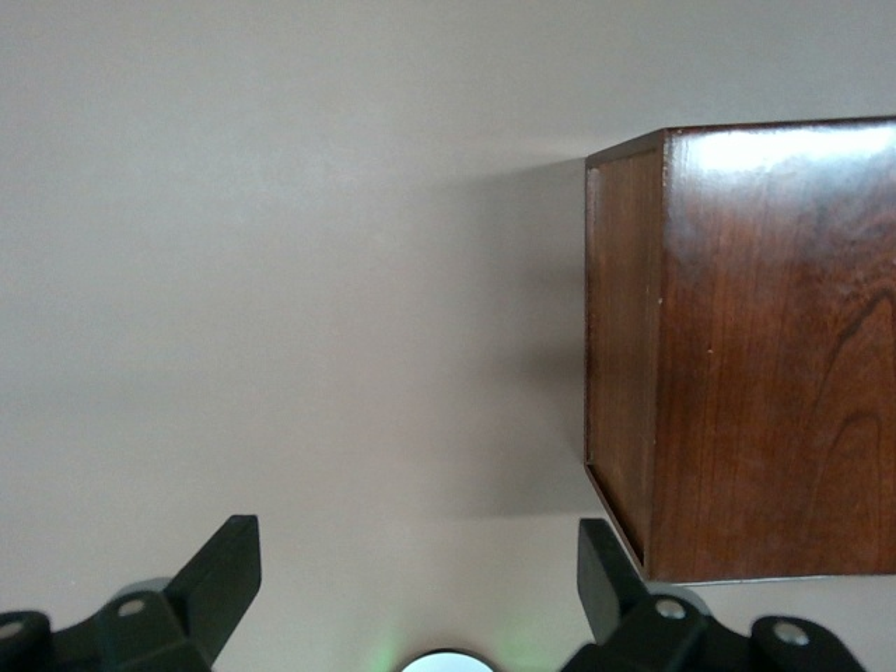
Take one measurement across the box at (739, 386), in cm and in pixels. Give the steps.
True span ≈ 34.0 cm
Edges: (739, 125), (739, 577)
Span in pixels = 577 − 125 = 452 px
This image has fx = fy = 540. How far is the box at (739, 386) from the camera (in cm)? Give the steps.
Depth = focal length × true span ÷ span in pixels = 540 × 34.0 ÷ 452 = 40.6 cm
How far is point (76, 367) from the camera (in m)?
0.605
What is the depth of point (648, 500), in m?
0.419
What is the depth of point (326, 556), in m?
0.664
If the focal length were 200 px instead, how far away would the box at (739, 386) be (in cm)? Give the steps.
Depth = focal length × true span ÷ span in pixels = 200 × 34.0 ÷ 452 = 15.0 cm
